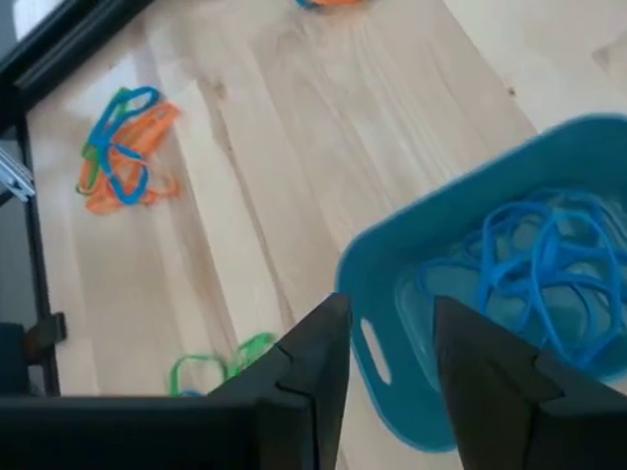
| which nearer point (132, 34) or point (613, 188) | Point (613, 188). |
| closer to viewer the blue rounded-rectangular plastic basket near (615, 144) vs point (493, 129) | The blue rounded-rectangular plastic basket near (615, 144). |
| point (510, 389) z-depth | 6.2 centimeters. |
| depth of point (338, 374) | 7.9 centimeters. |
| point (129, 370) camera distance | 34.4 centimeters. |
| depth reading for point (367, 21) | 30.7 centimeters. |
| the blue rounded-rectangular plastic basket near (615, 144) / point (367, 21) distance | 20.2 centimeters. |
